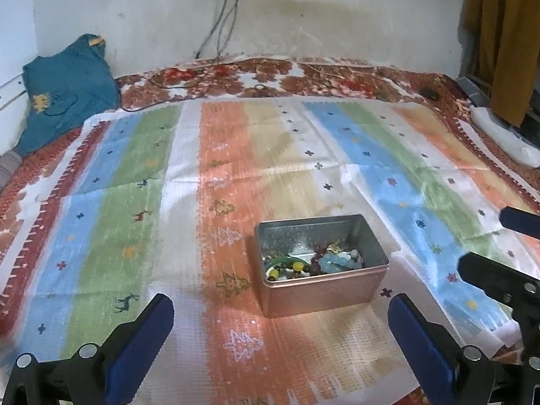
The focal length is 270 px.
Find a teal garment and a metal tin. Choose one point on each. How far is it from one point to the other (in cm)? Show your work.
Teal garment: at (69, 86), depth ≈ 64.1 cm
Metal tin: at (286, 298), depth ≈ 26.7 cm
Difference in the image plane ≈ 95.8 cm
Depth difference = 64.1 - 26.7 = 37.4 cm
Total distance = √(difference in the image plane² + depth difference²) = √(95.8² + 37.4²) = 102.8 cm
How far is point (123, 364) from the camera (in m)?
0.063
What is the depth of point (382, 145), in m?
0.612
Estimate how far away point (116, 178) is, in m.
0.457
